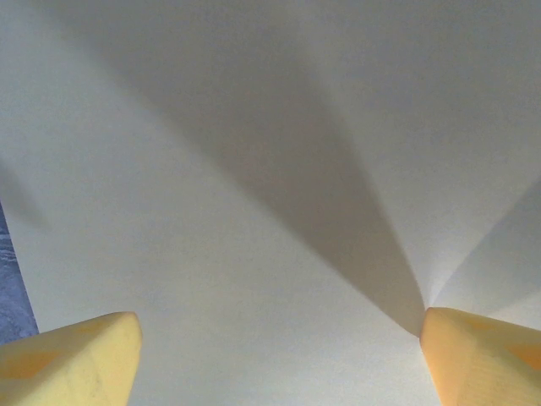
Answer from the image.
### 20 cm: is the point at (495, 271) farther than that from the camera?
No

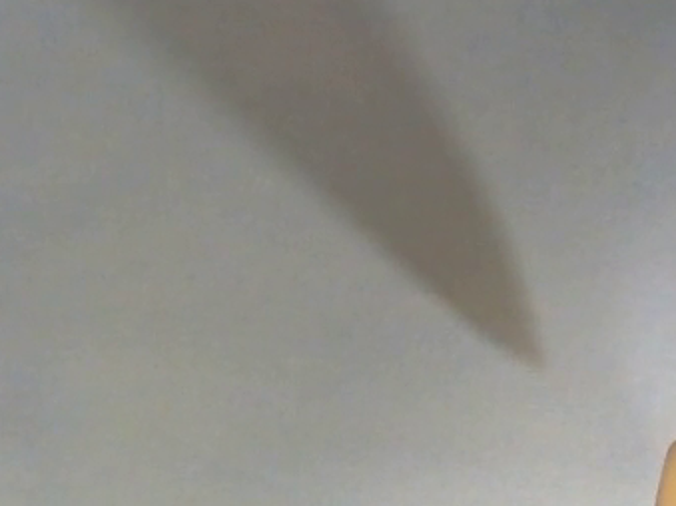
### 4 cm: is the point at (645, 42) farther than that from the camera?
Yes

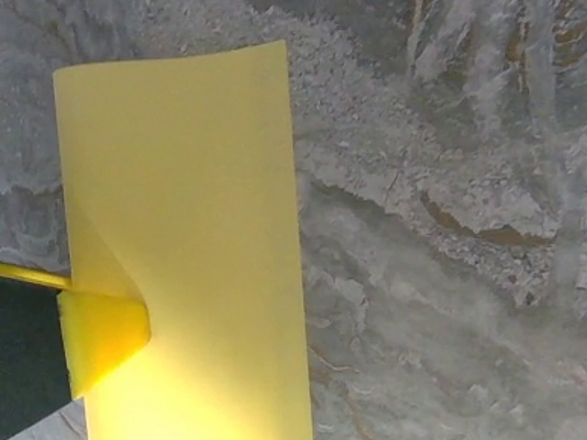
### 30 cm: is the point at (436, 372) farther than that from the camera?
No

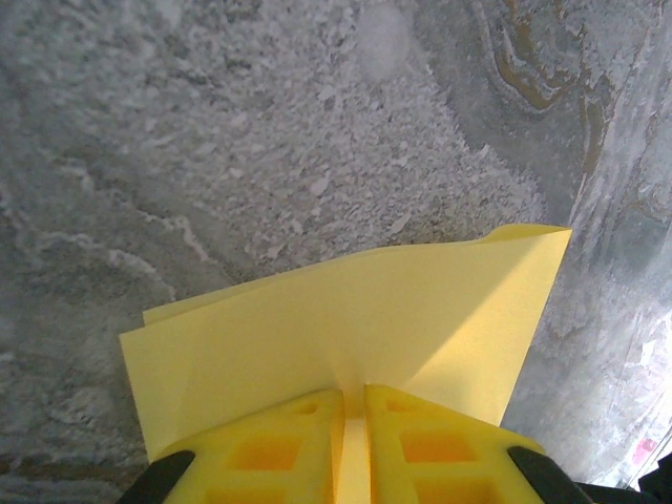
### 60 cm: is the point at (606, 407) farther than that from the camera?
No

